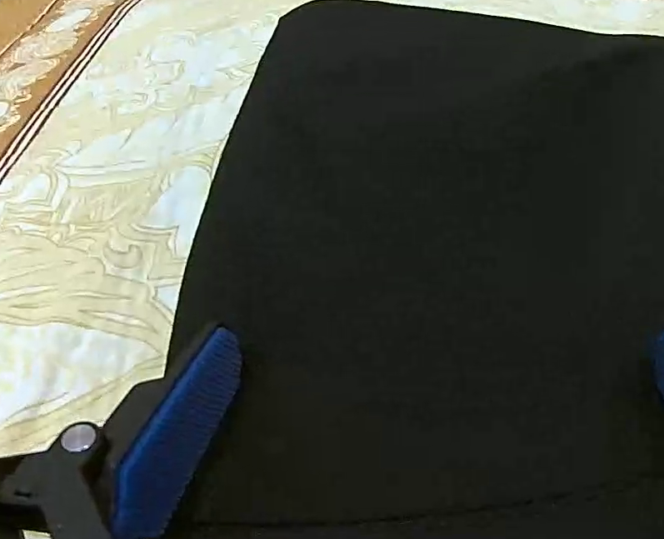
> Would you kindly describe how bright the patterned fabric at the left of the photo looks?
The patterned fabric looks bright, with some pale areas close to white.
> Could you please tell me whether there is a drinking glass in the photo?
No, there is no drinking glass in view.
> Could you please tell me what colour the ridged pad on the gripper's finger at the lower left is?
The ridged pad is blue.
> Estimate how far from the lens the yellow patterned bedspread located at (62, 180) is. Use centimeters. Just the number.
19.9
